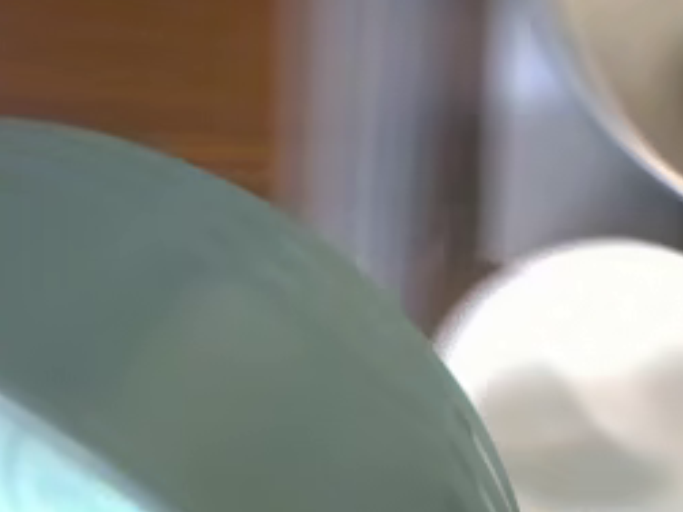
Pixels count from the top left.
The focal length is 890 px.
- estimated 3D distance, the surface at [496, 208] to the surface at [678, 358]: 85 millimetres
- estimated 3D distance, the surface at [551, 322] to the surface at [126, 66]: 172 millimetres
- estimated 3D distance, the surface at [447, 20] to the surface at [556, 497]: 180 millimetres
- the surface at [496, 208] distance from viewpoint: 313 millimetres
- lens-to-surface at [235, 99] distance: 321 millimetres
